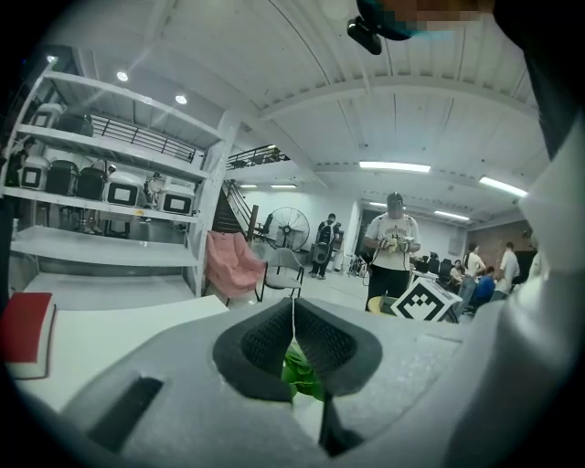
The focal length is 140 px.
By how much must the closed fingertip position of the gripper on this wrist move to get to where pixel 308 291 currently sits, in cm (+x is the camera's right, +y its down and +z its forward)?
(29.1, 108.0, 238.8)

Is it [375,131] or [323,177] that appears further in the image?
[323,177]

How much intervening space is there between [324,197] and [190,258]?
163.79 inches

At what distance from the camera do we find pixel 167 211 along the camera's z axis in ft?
3.037

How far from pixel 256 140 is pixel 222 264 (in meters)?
5.956

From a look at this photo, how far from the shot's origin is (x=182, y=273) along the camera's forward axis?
155.0 centimetres

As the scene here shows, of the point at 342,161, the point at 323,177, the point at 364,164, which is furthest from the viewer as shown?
the point at 323,177

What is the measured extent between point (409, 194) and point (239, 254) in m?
4.932

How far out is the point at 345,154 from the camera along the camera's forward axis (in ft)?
8.649

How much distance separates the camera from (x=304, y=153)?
304.7cm

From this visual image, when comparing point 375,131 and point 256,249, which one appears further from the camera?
point 256,249

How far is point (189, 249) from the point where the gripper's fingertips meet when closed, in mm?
1815

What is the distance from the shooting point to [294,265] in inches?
76.40

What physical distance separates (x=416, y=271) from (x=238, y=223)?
17.961ft

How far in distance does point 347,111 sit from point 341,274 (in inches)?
155.23

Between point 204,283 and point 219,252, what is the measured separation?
1.844 feet

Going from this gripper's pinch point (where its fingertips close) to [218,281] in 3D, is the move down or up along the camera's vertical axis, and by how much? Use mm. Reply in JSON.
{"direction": "down", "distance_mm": 518}

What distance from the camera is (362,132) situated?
1865 mm

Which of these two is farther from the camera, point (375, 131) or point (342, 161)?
point (342, 161)

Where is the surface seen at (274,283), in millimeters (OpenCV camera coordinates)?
(-212, 612, 1551)

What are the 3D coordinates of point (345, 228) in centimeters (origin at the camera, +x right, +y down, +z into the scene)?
(165.2, -8.5, 412.9)

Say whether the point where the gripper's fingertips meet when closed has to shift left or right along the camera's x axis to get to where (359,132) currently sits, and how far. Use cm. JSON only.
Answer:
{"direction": "right", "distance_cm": 110.1}

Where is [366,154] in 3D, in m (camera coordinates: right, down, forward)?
(1.516, -1.573, 2.415)

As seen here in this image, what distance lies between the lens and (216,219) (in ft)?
13.273

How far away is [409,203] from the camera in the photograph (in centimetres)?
388.8

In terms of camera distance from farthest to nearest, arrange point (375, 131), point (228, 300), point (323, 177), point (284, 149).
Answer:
point (323, 177)
point (284, 149)
point (375, 131)
point (228, 300)

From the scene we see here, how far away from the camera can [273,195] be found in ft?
17.863
